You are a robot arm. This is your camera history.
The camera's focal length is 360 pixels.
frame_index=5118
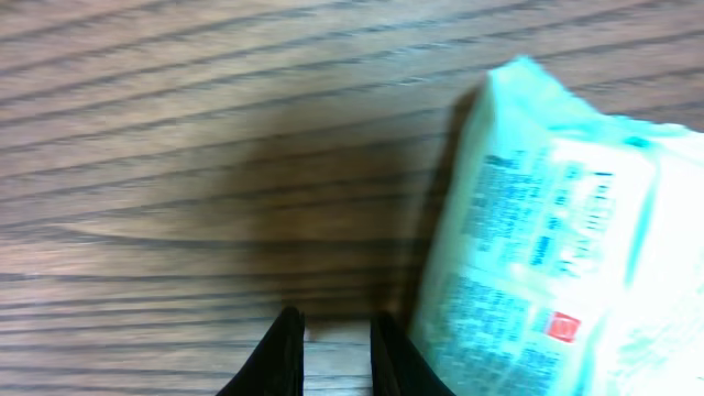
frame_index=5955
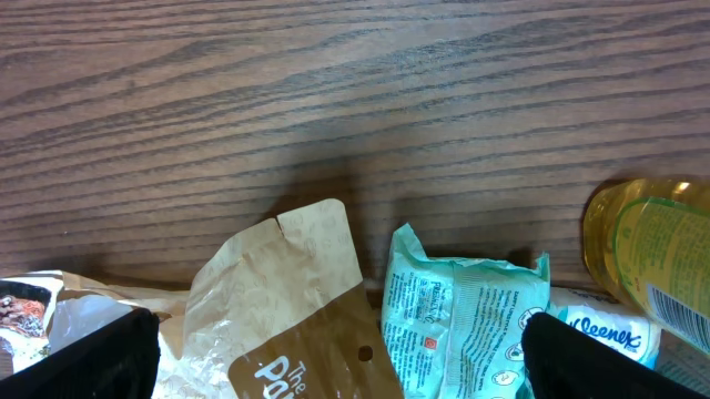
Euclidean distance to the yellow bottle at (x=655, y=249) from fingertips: 12.2 centimetres
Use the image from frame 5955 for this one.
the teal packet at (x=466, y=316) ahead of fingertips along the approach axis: 5.0 centimetres
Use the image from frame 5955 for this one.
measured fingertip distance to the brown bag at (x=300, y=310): 5.7 centimetres
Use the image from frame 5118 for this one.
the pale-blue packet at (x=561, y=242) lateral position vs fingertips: right: 4.3 centimetres
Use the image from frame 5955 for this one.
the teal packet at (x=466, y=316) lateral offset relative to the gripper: right: 5.0 centimetres
